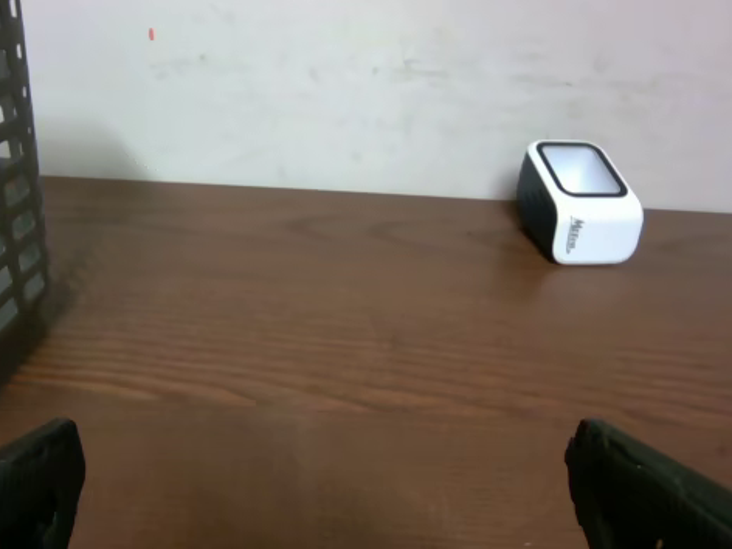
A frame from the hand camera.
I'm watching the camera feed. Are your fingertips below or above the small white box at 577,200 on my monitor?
In the 2D image, the fingertips are below the small white box at 577,200.
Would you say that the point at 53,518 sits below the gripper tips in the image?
Yes.
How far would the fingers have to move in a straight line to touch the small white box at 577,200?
The fingertips are 449 mm from the small white box at 577,200.
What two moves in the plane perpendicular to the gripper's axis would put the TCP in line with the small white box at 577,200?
In the end effector's frame, pointing the fingers straight at the small white box at 577,200 calls for a shift of 236 mm to the right and 74 mm down.
